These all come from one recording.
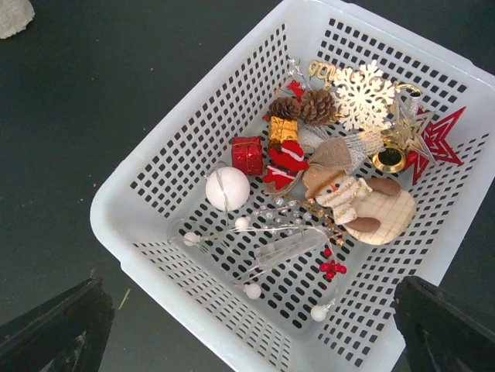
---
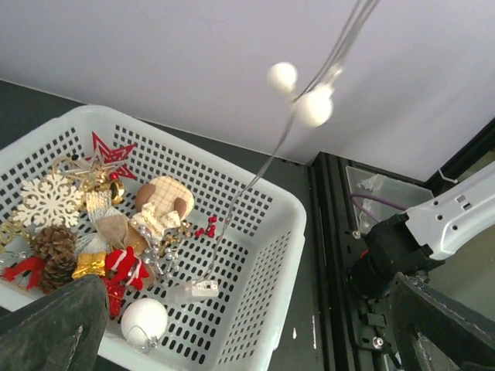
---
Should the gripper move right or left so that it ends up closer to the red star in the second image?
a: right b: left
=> b
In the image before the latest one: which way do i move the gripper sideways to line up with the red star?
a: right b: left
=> a
